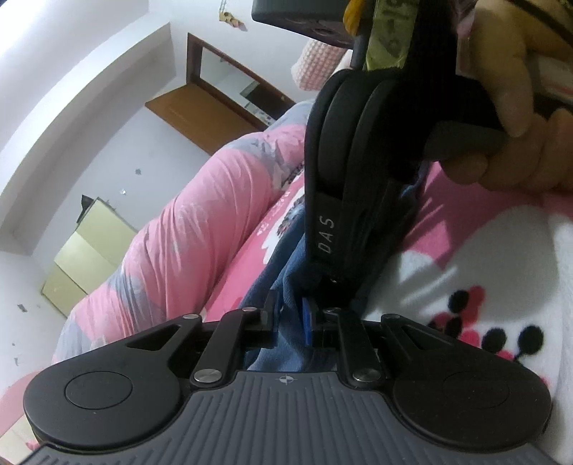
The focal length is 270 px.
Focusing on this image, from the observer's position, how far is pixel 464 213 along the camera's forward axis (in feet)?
0.40

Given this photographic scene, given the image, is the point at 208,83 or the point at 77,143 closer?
the point at 77,143

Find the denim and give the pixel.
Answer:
(286, 286)

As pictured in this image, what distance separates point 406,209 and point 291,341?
0.11 metres

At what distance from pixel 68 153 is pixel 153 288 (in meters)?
2.59

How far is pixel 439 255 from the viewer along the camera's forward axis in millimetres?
122

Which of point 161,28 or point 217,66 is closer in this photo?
point 161,28

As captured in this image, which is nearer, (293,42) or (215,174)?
(215,174)

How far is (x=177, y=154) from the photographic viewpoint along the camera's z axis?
246.4 cm

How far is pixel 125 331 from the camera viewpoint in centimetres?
54.8

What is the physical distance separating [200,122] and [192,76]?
720 millimetres

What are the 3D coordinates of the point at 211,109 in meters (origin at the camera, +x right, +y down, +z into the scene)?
(-0.788, -1.306, 2.489)

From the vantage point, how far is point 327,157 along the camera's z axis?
7.6 centimetres

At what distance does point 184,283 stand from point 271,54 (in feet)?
5.84

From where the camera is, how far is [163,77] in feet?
7.89

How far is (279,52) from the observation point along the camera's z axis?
1601 mm

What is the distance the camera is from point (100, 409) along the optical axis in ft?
0.13

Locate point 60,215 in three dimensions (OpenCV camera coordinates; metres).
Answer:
(-2.291, -0.202, 1.988)
